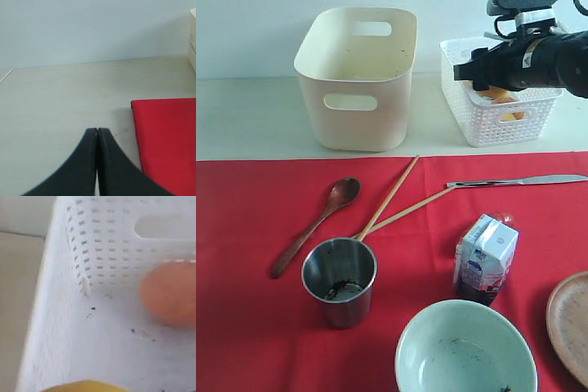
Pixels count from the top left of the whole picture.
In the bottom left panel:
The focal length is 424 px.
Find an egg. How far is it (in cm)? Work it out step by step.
Position in the image: (187, 292)
Edges: (186, 262), (186, 328)
Span in pixels = 328 - 262 = 66 px
True span ≈ 4.4 cm
Distance = focal length * true span / span in pixels = 424 * 4.4 / 66 = 28.3 cm
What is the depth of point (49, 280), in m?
0.207
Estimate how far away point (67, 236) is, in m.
0.254
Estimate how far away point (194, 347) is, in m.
0.274
